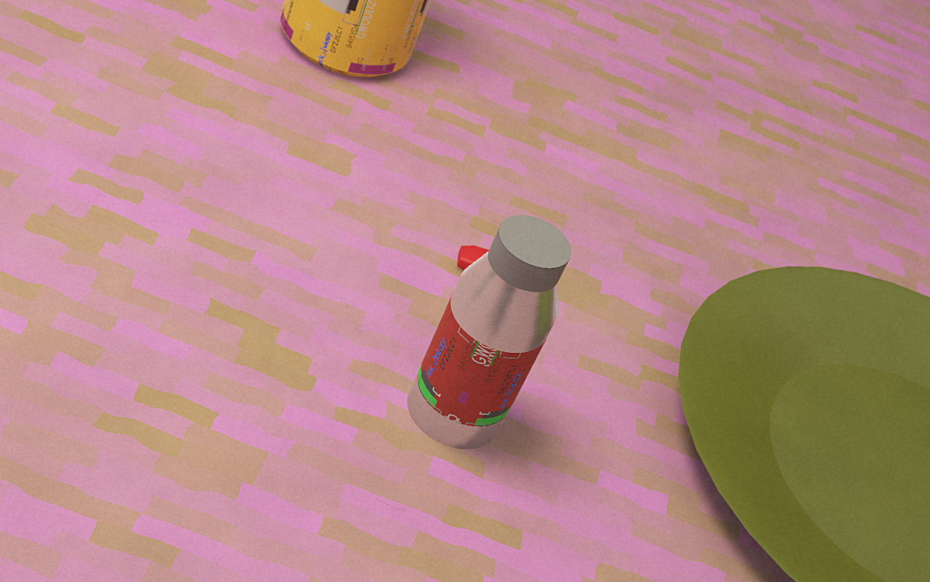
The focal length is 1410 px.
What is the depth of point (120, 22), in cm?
73.8
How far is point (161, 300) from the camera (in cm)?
60.3
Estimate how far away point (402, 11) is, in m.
0.745
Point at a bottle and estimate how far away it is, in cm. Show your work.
Pixel: (490, 335)
Opposite edges: (445, 308), (538, 354)
Apparent span = √((538 − 445)² + (354 − 308)²) = 104 px
Physical span ≈ 4.1 cm
Depth = focal length × physical span / apparent span = 1410 × 4.1 / 104 = 55.6 cm
